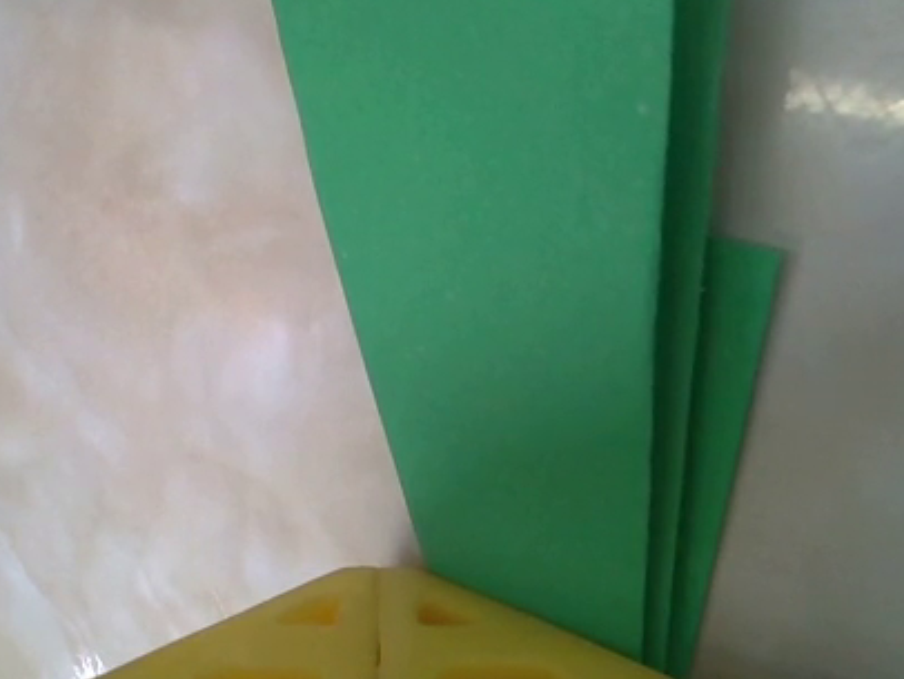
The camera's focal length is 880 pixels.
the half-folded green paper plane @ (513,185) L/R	right
